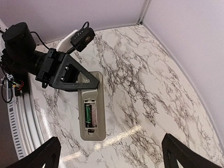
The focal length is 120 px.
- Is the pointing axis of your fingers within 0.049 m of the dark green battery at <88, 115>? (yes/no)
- no
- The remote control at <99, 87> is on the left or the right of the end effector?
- Left, I think.
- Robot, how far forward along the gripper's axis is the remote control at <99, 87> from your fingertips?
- Around 13.0 cm forward.
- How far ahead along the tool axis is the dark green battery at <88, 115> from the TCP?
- Looks like 10.3 cm.
